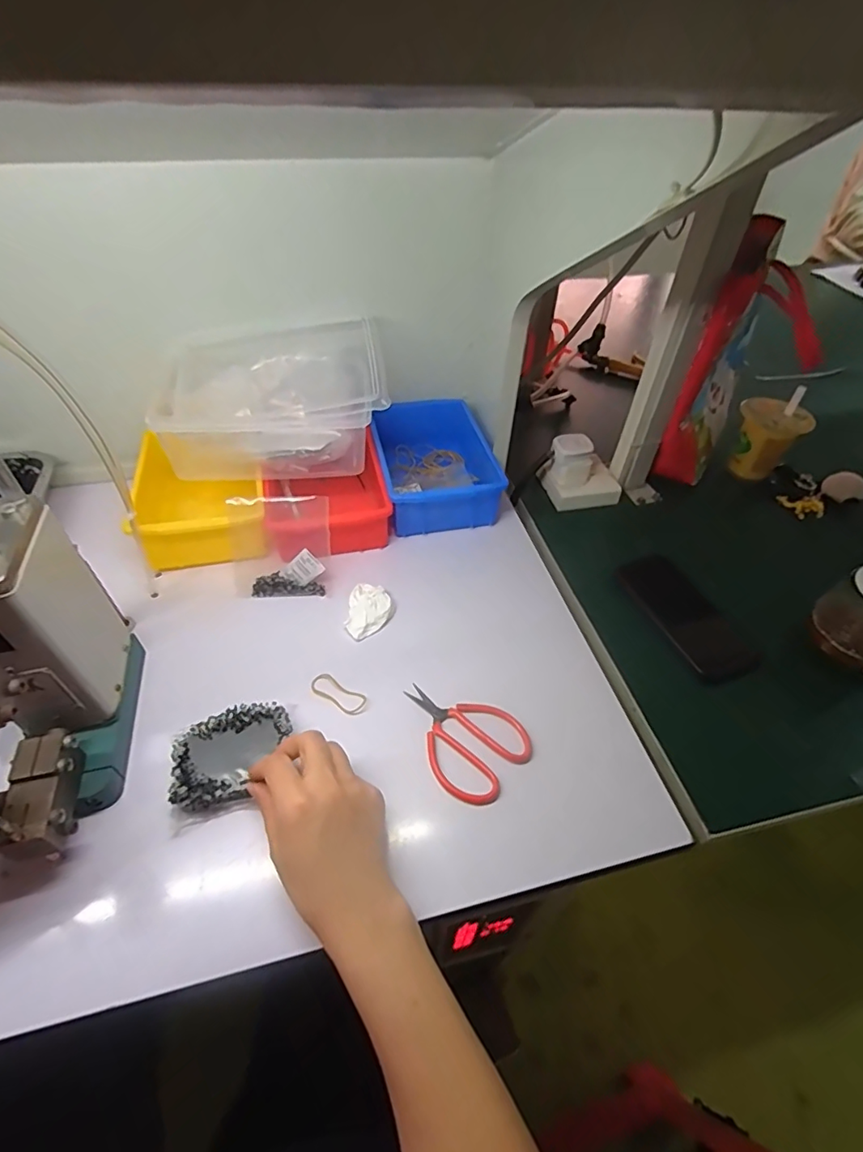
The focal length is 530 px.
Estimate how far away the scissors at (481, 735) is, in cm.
44.4
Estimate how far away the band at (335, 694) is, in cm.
47.4
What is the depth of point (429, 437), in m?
0.63
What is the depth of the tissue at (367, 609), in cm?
52.9
